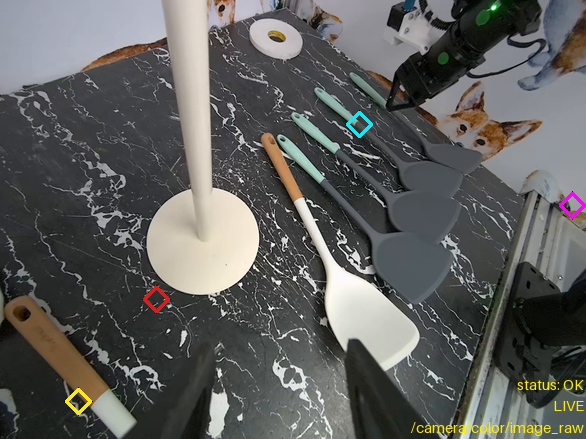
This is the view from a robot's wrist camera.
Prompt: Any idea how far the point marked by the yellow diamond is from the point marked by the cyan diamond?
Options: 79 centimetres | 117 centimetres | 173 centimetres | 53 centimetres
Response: 53 centimetres

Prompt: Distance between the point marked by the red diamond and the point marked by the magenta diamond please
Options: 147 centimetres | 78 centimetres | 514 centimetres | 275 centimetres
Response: 78 centimetres

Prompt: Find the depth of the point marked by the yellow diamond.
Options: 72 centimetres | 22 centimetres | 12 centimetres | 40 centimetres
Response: 22 centimetres

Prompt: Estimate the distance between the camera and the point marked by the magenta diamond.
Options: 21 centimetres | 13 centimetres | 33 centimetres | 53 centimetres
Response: 53 centimetres

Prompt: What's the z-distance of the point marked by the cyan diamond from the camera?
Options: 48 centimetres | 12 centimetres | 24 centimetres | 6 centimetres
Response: 48 centimetres

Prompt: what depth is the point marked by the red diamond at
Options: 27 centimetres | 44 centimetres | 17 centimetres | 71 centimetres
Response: 27 centimetres

